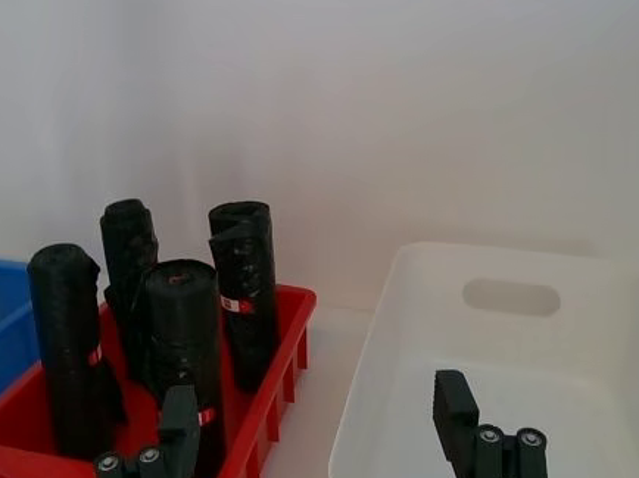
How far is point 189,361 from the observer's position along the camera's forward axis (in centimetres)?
34.1

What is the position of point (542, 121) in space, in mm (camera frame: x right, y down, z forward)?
(191, -101, 498)

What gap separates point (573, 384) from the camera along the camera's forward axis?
49.3cm

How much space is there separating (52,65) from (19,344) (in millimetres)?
296

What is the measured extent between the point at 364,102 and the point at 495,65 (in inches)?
4.63

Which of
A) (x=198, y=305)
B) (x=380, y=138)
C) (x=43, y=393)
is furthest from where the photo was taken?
(x=380, y=138)

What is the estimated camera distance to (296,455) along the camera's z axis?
17.11 inches

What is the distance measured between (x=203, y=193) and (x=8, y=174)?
0.25 metres

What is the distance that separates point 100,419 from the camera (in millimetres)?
408

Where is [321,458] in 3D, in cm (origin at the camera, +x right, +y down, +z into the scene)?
(0.1, 16.2, 43.4)

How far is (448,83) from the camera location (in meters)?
0.51

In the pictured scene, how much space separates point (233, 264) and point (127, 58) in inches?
10.87

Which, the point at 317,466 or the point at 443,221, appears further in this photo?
the point at 443,221

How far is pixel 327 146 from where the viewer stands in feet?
1.83

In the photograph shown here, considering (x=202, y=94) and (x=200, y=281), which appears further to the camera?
(x=202, y=94)

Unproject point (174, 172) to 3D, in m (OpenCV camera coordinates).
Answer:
(-0.155, -0.071, 0.612)

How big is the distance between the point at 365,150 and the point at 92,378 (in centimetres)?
31.0

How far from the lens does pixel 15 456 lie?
0.34 m

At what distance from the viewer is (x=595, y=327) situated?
1.573ft

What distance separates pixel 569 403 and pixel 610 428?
0.115ft

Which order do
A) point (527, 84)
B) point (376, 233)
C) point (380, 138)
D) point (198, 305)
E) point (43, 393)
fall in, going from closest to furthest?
point (198, 305)
point (43, 393)
point (527, 84)
point (380, 138)
point (376, 233)

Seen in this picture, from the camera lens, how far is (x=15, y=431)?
0.39 metres

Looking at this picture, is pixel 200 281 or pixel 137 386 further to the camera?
pixel 137 386
